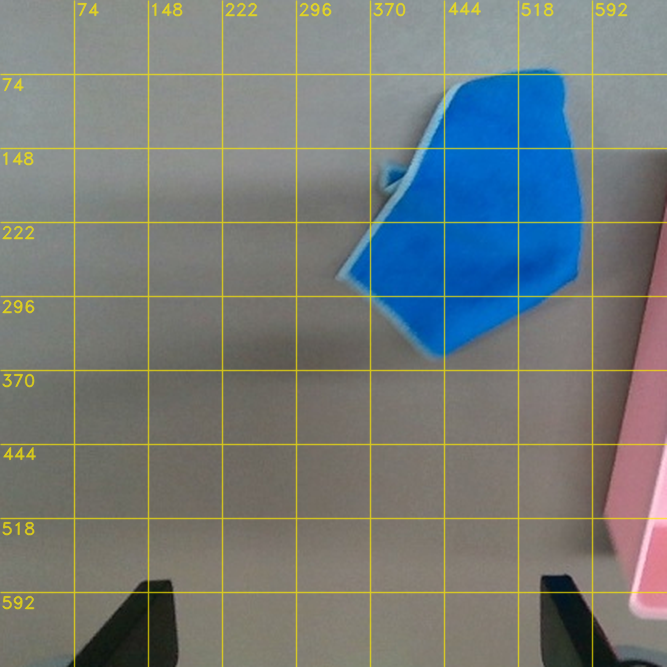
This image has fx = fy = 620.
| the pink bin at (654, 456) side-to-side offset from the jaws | 18.1 centimeters right. |
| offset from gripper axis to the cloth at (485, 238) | 7.1 centimeters right, then 11.3 centimeters up. |
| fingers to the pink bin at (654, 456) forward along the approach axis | 24.3 centimeters. |
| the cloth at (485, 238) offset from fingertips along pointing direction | 28.2 centimeters. |
